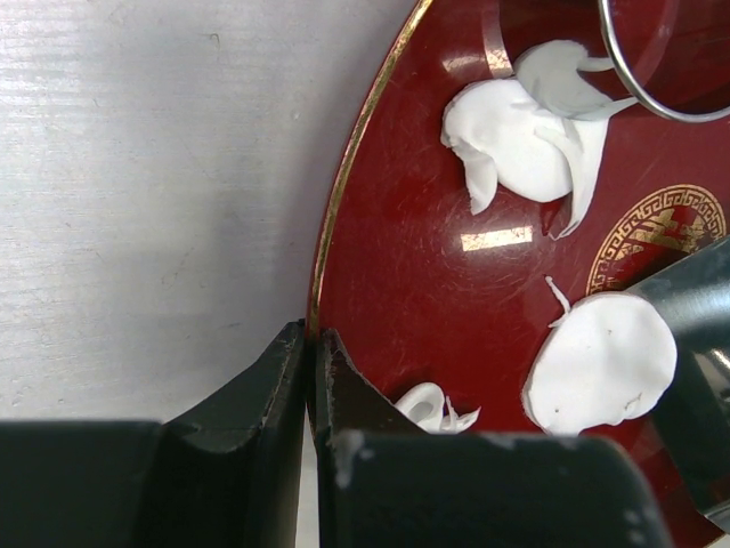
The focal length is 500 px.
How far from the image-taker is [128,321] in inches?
5.29

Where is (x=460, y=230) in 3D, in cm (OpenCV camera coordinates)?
(3.0, -1.4, 16.2)

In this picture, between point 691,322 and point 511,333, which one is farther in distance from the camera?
point 691,322

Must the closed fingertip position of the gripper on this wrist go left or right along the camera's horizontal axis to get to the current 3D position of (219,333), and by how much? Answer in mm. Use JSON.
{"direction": "left", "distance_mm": 28}

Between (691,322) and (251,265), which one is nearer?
(251,265)

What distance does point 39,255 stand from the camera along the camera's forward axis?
120 mm

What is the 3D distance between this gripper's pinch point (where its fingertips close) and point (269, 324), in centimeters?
1.4

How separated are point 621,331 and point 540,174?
0.278 ft

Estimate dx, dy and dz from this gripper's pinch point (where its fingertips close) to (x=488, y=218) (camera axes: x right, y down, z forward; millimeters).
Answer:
(56, -37, 16)

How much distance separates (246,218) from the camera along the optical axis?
0.451 ft

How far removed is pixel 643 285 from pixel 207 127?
0.575 ft

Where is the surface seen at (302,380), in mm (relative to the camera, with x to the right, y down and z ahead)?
(-15, 26, 118)

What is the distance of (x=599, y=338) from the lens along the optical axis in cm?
20.2

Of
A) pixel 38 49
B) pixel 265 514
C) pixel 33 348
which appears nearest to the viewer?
pixel 265 514

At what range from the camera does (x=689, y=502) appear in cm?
25.1

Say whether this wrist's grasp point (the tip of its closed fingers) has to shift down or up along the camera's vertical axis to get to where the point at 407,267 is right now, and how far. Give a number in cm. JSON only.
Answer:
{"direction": "up", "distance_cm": 2.1}

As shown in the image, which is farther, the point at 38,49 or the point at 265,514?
the point at 38,49

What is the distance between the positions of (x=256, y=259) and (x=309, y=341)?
1.18 inches

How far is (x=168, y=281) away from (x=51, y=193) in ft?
0.119

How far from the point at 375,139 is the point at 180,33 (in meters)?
0.056

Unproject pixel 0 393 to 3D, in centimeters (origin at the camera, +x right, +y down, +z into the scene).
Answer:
(-10.1, 3.3, 12.7)

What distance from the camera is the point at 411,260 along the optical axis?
159 millimetres

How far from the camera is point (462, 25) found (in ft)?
0.450

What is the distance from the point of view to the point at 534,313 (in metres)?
0.189

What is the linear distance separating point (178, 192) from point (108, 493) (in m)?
0.110

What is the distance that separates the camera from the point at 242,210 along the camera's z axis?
13.6 centimetres

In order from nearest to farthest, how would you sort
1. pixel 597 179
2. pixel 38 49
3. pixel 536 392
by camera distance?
1. pixel 38 49
2. pixel 597 179
3. pixel 536 392
